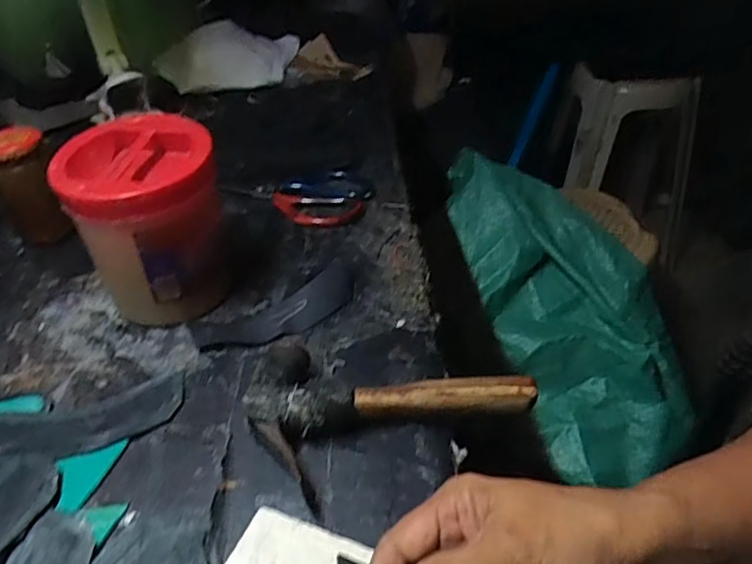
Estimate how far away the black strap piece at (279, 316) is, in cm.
48.9
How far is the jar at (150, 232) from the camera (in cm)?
48.2
